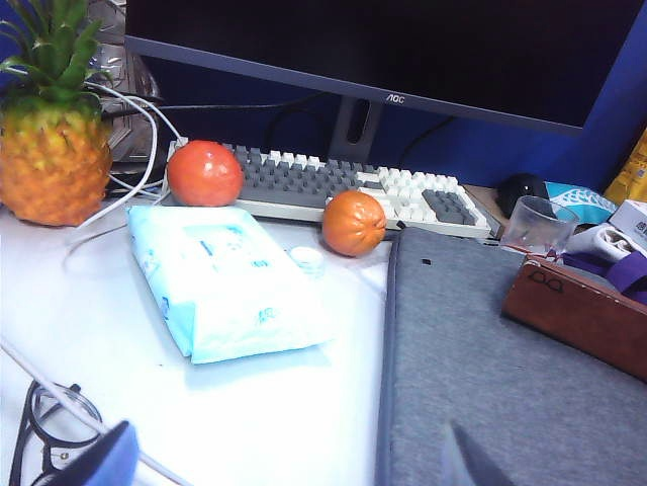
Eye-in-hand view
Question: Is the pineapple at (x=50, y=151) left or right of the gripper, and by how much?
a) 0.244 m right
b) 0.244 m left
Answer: b

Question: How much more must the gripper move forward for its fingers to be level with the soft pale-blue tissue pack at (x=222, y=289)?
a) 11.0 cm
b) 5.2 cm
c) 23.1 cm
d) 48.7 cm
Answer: c

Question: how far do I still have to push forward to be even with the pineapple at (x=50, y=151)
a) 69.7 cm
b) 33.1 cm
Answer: b

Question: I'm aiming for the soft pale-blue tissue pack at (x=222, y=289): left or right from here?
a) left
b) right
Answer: a

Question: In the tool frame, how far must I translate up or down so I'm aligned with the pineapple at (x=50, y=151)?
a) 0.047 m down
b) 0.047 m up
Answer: a

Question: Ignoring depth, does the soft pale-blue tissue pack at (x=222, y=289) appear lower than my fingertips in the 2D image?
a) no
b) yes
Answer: a

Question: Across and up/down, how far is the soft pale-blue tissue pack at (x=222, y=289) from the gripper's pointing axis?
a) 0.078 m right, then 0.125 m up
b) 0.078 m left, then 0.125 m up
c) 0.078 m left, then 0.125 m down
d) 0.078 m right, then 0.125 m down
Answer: c

